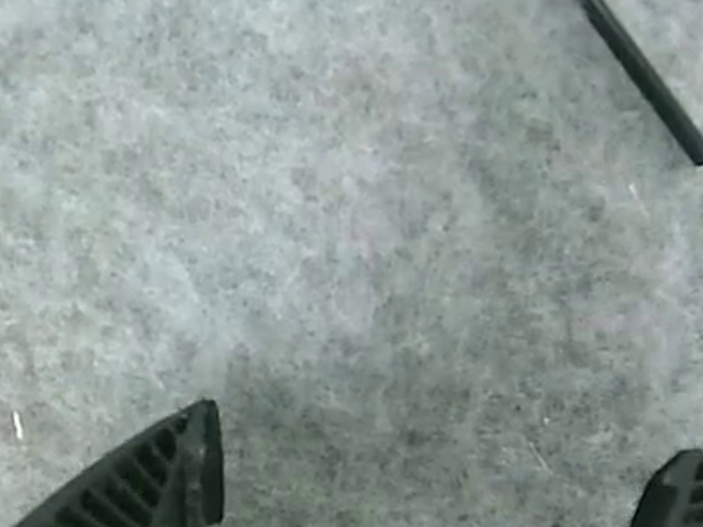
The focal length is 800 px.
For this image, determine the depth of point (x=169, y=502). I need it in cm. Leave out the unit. 10.5
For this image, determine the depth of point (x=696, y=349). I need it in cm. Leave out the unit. 16.1
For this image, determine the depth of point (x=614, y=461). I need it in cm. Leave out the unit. 15.5
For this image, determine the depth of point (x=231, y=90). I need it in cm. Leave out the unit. 14.0
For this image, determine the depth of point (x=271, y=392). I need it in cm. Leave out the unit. 13.7
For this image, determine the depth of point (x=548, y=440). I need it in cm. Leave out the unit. 15.1
